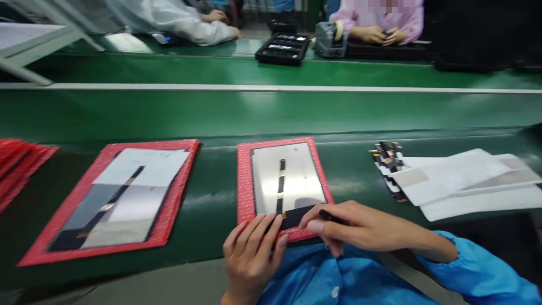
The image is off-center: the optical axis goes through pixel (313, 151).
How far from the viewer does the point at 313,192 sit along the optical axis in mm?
295

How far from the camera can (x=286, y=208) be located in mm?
276

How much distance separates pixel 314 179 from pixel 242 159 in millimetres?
186

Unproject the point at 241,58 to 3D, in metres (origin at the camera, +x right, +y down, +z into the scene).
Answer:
(-0.356, -0.613, 0.654)

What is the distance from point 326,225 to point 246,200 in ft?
0.621

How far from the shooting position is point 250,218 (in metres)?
0.262

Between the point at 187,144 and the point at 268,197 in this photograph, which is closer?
the point at 268,197

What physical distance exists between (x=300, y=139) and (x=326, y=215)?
0.792 feet

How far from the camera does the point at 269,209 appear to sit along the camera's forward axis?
0.887 ft

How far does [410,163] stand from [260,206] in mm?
409

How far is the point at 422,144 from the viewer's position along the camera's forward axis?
1.384 ft

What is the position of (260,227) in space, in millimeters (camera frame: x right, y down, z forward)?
(-93, 179, 235)

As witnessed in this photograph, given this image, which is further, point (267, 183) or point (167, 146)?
point (167, 146)

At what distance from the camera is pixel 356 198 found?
1.020ft

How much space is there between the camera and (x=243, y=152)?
330 millimetres

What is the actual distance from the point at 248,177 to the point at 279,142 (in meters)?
0.135

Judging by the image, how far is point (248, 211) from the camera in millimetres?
269

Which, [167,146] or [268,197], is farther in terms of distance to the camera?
[167,146]

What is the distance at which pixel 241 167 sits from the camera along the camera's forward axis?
1.021ft

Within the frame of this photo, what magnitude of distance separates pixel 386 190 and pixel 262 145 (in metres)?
0.349

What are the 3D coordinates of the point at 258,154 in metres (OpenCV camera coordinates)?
(-0.136, 0.011, 0.326)
